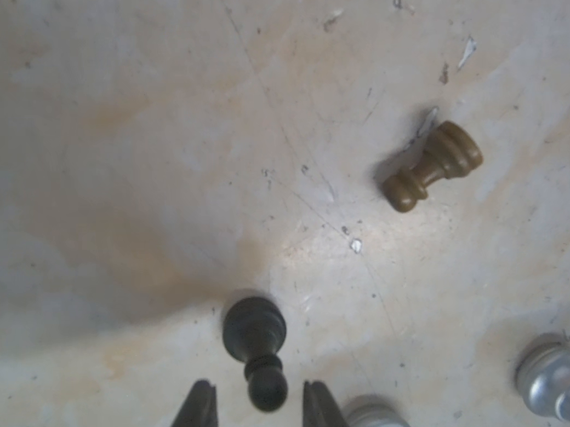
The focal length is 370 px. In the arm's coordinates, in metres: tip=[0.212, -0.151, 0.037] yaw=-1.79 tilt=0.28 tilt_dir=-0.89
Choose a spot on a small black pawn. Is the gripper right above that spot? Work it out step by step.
Small black pawn: pixel (252, 329)
Going straight down, the gripper lands at: (234, 338)
Error right in the image ≈ 0.005 m
Error up in the image ≈ 0.003 m
Image right, in the arm's axes = (cos(yaw), sin(yaw)) = (cos(-1.79), sin(-1.79)) = (-0.217, -0.976)
Image up, in the arm's axes = (-sin(yaw), cos(yaw)) = (0.976, -0.217)
Move = error right · image right + error up · image up = 0.005 · (-0.217, -0.976) + 0.003 · (0.976, -0.217) = (0.002, -0.006) m
Target = tip + move = (0.212, -0.151) + (0.002, -0.006) = (0.214, -0.157) m
Length of the move = √(0.002² + (-0.006)²) = 0.006 m
Lined up (within 0.02 m)? 0.006 < 0.02, so yes
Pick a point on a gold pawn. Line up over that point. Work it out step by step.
Gold pawn: pixel (453, 158)
Going straight down, the gripper lands at: (234, 338)
Error right in the image ≈ 0.062 m
Error up in the image ≈ 0.052 m
Image right, in the arm's axes = (cos(yaw), sin(yaw)) = (cos(-1.79), sin(-1.79)) = (-0.217, -0.976)
Image up, in the arm's axes = (-sin(yaw), cos(yaw)) = (0.976, -0.217)
Move = error right · image right + error up · image up = 0.062 · (-0.217, -0.976) + 0.052 · (0.976, -0.217) = (0.037, -0.072) m
Target = tip + move = (0.212, -0.151) + (0.037, -0.072) = (0.249, -0.223) m
Length of the move = √(0.037² + (-0.072)²) = 0.081 m
Lined up before moving (within 0.02 m)? 0.081 ≥ 0.02, so no
